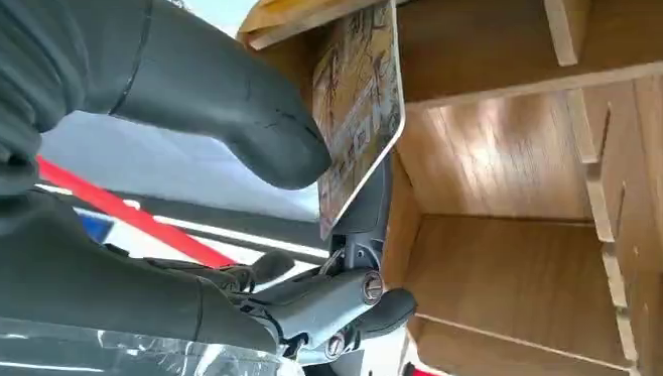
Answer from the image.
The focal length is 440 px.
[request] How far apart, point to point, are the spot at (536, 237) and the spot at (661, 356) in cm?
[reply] 7
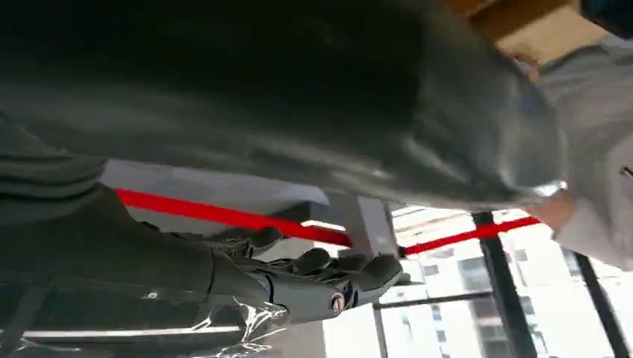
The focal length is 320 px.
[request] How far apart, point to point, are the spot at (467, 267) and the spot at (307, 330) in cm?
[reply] 175
